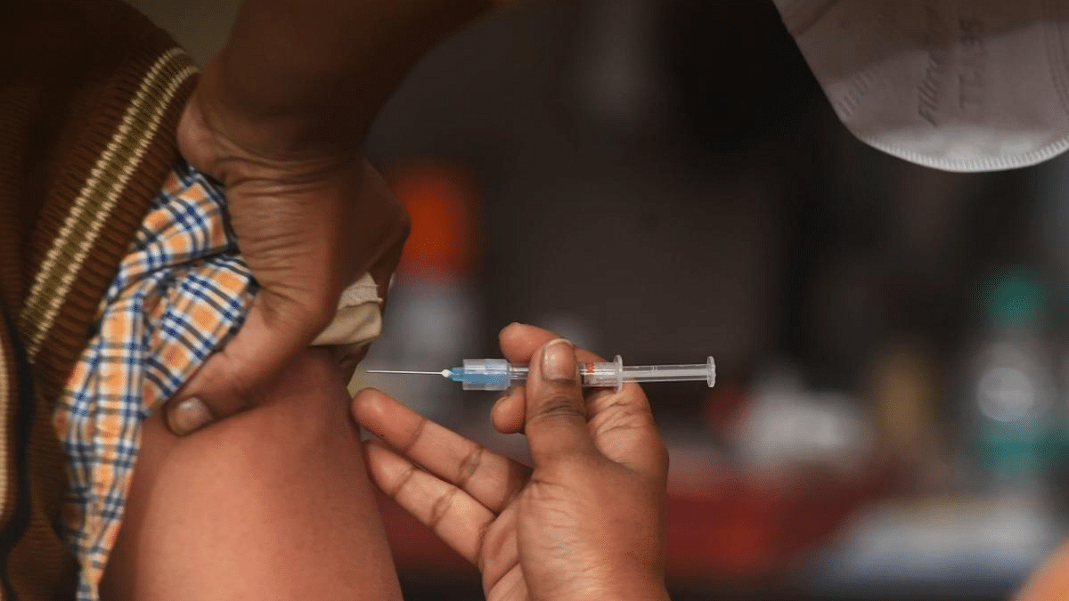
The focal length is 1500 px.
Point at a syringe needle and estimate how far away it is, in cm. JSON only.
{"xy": [405, 372], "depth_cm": 47.4}
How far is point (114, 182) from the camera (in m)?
0.409
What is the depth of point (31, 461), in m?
0.386
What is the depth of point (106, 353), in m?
0.402
